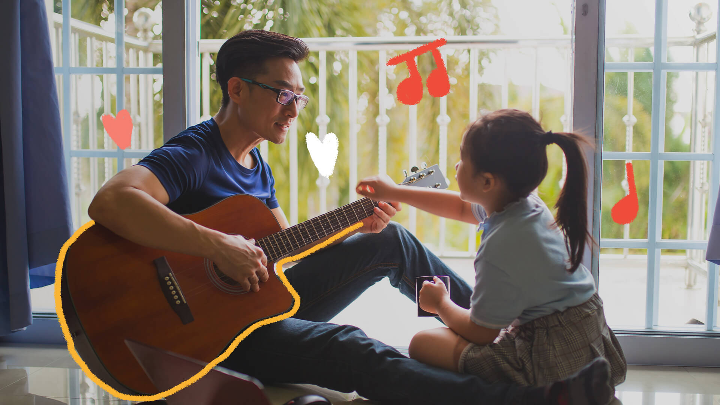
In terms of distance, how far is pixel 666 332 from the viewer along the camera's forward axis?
153cm

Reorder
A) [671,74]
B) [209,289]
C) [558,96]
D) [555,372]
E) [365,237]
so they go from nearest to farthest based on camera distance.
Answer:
[555,372] → [209,289] → [365,237] → [671,74] → [558,96]

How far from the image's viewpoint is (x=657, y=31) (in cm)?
151

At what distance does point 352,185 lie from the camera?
2723 mm

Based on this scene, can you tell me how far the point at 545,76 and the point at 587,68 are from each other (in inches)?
46.7

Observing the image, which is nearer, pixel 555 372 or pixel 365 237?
pixel 555 372

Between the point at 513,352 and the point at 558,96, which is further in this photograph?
the point at 558,96

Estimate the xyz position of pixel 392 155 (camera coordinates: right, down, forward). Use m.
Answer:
(0.20, -0.29, 2.73)

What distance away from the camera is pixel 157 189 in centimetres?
103

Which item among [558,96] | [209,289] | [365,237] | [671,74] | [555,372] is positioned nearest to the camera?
[555,372]

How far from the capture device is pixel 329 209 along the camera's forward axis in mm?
2783

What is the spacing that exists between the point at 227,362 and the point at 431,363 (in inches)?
20.6

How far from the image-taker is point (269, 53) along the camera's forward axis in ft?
4.03

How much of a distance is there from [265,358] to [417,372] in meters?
0.40

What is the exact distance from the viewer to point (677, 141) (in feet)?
5.14

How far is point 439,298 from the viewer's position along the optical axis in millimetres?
1055

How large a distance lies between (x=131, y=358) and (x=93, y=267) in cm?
22

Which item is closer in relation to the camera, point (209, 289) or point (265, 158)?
point (209, 289)

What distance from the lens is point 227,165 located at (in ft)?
3.98

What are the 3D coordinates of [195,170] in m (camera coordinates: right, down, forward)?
(-0.41, -0.08, 1.11)

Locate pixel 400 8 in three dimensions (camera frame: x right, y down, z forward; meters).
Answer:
(0.25, -1.22, 2.78)

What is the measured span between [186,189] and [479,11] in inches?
91.4

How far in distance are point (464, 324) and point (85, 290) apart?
82cm
